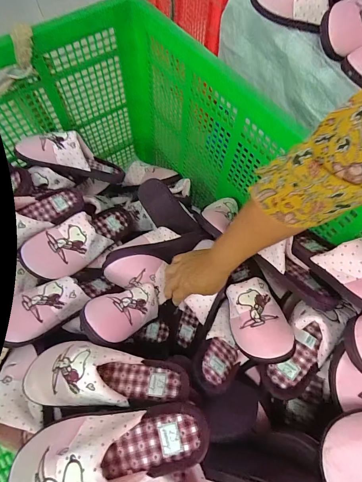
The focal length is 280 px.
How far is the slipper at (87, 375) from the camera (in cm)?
42.1
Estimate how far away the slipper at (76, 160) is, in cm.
67.6
